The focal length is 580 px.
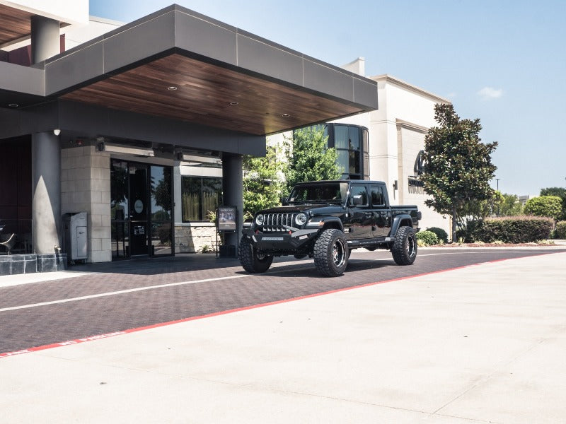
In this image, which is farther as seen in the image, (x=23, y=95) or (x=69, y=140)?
(x=69, y=140)

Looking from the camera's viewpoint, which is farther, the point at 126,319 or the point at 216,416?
the point at 126,319

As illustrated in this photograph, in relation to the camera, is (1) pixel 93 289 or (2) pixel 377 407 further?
(1) pixel 93 289

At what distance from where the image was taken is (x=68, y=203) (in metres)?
19.1

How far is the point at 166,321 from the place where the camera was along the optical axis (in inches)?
289

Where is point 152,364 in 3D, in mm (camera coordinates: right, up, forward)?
(-1123, -1317, 5004)

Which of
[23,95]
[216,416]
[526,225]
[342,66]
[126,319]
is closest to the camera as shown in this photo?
[216,416]

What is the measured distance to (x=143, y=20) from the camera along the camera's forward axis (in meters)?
11.9

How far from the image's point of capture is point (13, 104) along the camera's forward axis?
15328mm

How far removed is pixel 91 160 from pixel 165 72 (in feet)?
22.7

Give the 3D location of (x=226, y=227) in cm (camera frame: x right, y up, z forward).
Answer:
(-202, -56, 2061)

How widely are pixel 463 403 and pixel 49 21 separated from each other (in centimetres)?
1611

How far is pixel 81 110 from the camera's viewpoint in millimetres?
15586

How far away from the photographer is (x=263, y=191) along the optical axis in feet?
85.8

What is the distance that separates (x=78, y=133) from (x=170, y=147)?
3.79m

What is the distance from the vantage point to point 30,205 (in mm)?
19422

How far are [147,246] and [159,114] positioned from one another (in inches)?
234

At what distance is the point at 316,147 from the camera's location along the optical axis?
27.7 meters

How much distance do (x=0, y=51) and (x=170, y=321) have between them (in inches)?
522

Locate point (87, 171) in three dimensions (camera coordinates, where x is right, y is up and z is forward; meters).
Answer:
(-6.28, 1.31, 18.67)

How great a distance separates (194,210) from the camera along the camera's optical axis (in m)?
26.0

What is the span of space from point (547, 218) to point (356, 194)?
17382mm

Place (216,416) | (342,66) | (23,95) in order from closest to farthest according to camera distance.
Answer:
1. (216,416)
2. (23,95)
3. (342,66)
